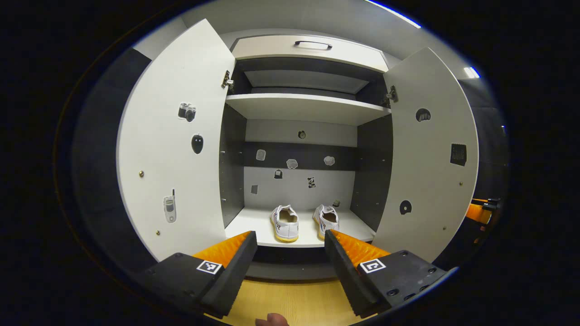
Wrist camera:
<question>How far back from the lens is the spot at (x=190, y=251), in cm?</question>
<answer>17.5 centimeters</answer>
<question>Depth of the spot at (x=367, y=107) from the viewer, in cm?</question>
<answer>34.7 centimeters</answer>
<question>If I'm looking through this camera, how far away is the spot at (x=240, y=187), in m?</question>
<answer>0.553 meters</answer>
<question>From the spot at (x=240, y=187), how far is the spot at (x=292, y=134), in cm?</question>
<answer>32.4 centimeters</answer>
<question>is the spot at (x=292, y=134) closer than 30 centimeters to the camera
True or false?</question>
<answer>false</answer>
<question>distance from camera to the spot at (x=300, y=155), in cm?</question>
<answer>59.1 centimeters</answer>
